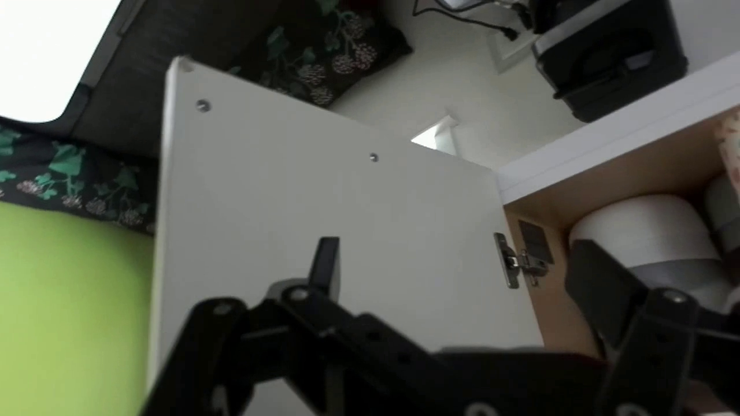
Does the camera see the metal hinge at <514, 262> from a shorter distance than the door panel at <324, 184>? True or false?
false
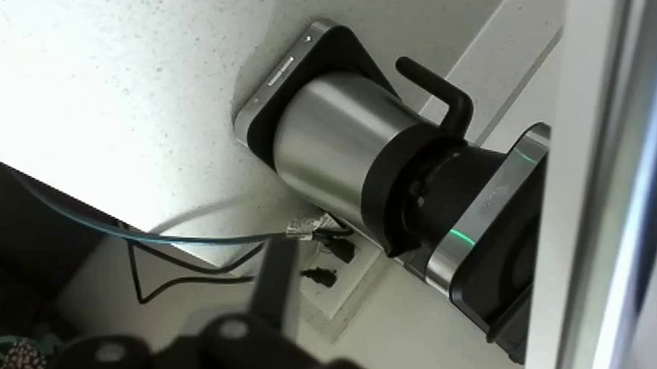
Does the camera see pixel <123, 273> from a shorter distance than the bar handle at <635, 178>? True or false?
false
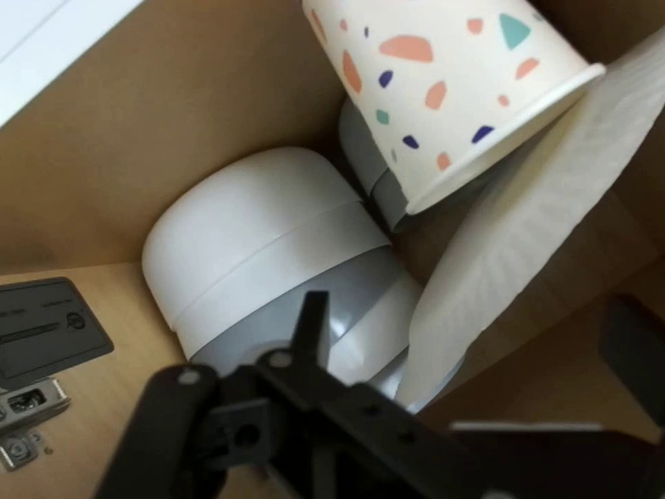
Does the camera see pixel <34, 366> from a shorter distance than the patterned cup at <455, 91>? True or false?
false
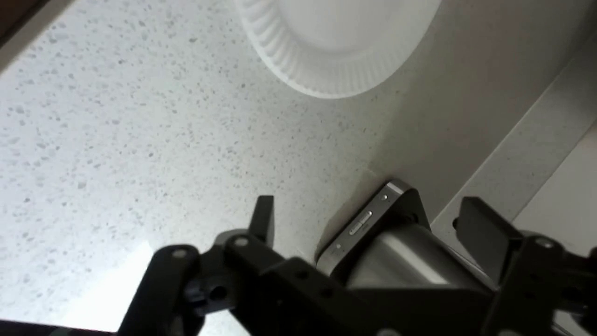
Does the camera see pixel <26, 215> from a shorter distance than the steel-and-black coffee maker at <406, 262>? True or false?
true
